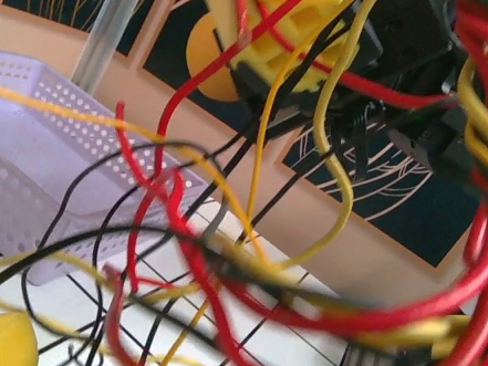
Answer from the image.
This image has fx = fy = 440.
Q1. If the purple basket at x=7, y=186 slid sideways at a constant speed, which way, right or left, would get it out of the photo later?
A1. right

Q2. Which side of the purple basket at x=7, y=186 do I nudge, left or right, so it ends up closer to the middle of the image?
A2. left

